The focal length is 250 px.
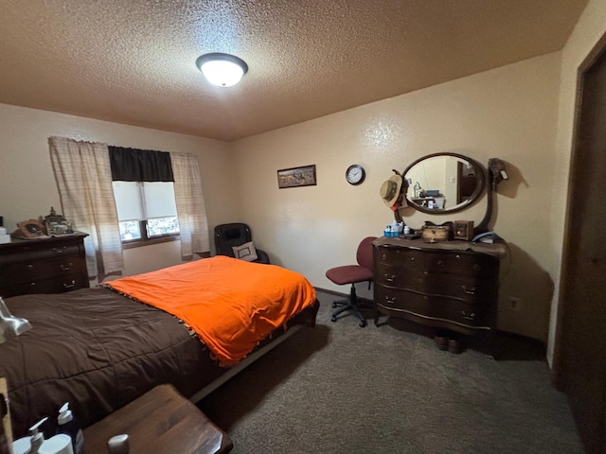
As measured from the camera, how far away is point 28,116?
2.58 meters

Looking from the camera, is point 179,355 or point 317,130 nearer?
point 179,355

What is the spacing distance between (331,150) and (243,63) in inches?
63.6

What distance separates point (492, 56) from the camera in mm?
1981

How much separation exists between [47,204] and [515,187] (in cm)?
464

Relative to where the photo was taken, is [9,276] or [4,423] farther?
[9,276]

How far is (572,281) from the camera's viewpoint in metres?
1.65

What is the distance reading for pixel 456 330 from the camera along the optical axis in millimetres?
2111

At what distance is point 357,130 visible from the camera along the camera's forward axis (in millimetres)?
3031

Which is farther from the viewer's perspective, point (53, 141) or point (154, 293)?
point (53, 141)

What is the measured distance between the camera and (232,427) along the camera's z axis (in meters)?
1.58

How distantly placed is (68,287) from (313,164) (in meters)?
3.07

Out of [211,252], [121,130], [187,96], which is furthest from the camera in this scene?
[211,252]

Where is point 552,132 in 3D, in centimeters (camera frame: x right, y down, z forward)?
(200, -76, 203)

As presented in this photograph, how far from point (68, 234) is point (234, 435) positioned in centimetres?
258

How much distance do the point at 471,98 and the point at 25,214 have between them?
14.9 ft

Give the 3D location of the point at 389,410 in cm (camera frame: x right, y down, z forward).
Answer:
(56, 119, 165)

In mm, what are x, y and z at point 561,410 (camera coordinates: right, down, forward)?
(1610, 1139, 1575)

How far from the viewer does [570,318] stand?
64.9 inches

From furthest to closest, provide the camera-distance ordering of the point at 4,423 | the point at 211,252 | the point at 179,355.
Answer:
1. the point at 211,252
2. the point at 179,355
3. the point at 4,423

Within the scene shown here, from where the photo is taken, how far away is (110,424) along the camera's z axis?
1.06 m

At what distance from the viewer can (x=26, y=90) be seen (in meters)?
2.18

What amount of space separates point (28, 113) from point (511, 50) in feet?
14.5
